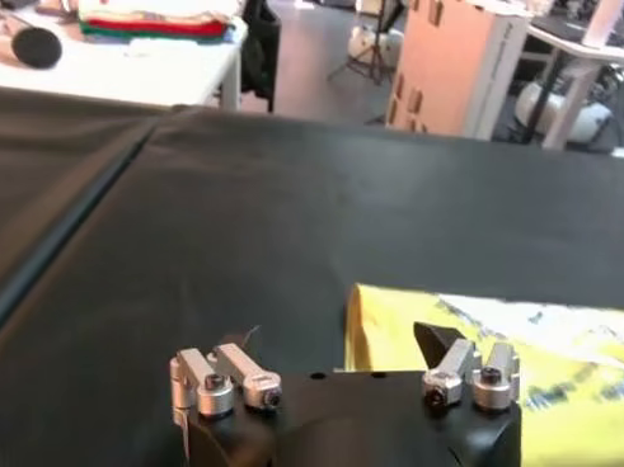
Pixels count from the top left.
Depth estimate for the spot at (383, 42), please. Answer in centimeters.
Roughly 349.8 cm.

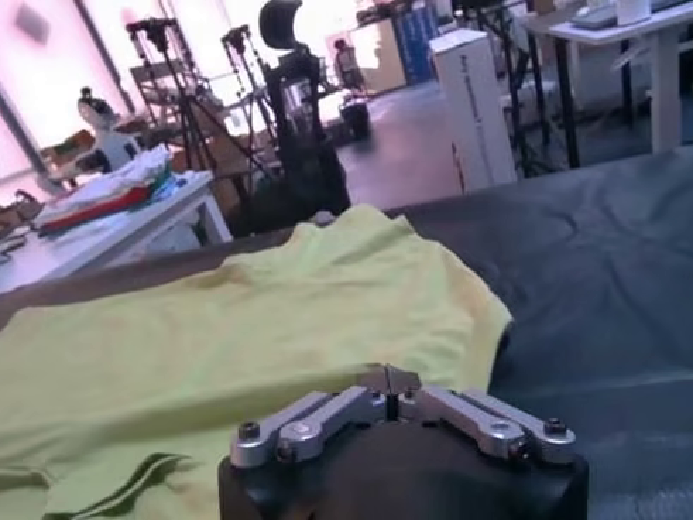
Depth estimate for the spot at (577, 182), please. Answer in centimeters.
Roughly 40.9 cm.

